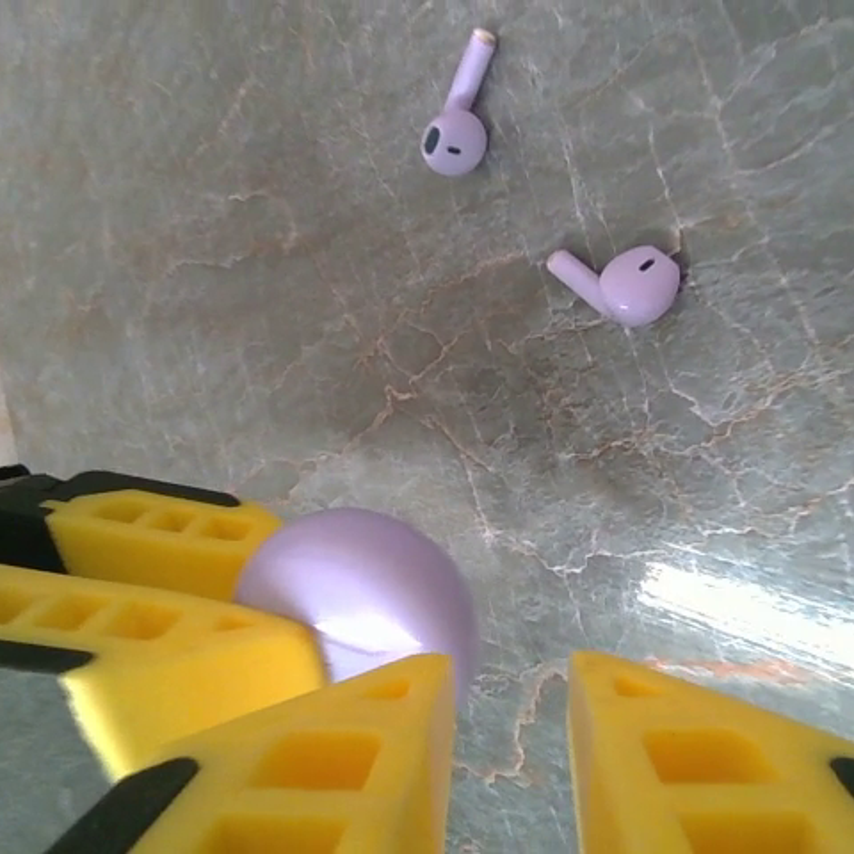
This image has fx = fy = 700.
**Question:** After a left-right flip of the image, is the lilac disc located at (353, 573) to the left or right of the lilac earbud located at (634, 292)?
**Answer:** Right.

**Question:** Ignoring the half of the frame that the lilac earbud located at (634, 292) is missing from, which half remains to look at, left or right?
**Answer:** Right.

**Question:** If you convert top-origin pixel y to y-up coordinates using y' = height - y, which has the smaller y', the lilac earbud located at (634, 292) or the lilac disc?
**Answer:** The lilac disc.

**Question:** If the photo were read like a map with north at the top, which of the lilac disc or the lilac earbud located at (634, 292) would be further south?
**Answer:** The lilac disc.

